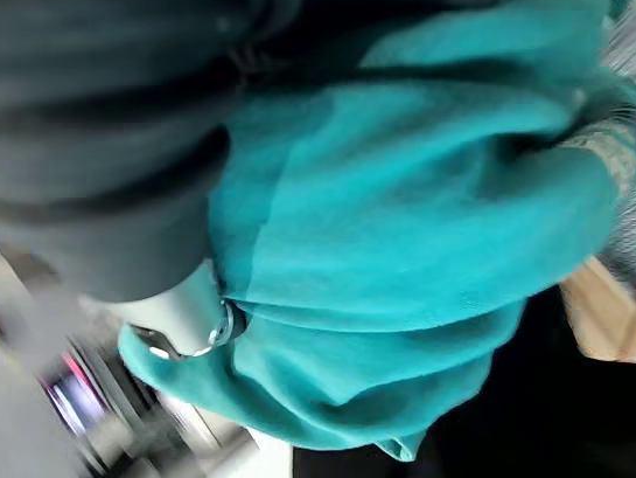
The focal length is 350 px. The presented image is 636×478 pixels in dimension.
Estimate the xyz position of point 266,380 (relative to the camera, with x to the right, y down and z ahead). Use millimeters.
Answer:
(-17, 46, 110)

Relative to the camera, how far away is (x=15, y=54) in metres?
0.042

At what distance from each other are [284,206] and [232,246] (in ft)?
0.064

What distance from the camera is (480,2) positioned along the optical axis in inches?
3.36

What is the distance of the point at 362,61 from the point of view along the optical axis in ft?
0.290

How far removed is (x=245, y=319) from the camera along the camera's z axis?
0.109m

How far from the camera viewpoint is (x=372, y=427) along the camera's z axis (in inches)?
4.23

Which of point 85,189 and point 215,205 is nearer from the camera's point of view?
point 85,189

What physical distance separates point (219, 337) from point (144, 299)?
1.03 inches

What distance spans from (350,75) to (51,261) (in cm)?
8.1

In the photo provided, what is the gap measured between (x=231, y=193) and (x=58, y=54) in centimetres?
4.9

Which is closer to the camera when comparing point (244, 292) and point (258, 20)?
point (258, 20)

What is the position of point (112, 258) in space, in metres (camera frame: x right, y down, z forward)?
(-0.046, 0.004, 0.076)

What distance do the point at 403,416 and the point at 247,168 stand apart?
3.46 inches

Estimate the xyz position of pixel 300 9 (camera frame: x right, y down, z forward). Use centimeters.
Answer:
(-0.4, -4.8, 7.8)

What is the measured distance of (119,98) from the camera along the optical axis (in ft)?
0.172

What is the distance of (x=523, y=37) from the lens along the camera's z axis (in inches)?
3.55

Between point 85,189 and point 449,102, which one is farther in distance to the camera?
point 449,102

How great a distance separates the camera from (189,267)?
0.292 ft

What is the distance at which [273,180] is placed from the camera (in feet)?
0.291

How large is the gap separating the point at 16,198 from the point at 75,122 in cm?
2.5
